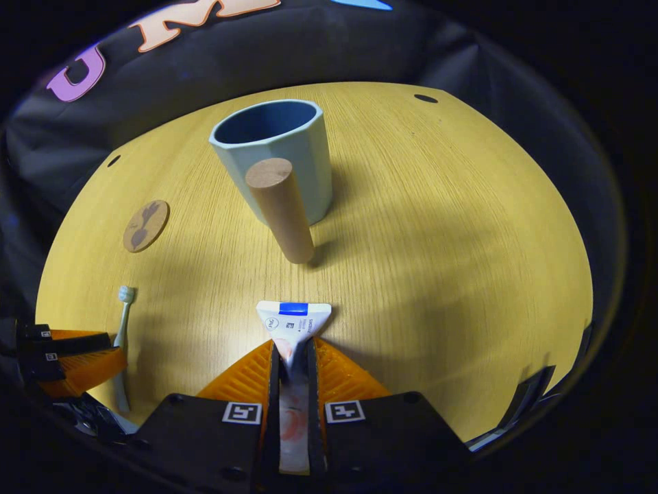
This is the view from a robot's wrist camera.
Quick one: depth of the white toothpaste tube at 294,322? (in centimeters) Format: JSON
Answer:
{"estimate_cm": 13.4}
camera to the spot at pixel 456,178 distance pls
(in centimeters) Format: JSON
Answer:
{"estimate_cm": 20.5}
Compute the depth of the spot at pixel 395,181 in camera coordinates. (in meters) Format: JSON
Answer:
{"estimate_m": 0.204}
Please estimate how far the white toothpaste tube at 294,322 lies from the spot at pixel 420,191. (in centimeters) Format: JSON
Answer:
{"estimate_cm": 17.4}
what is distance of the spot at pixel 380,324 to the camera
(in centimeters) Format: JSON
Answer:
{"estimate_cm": 14.0}
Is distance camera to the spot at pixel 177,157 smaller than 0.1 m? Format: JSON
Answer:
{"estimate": false}
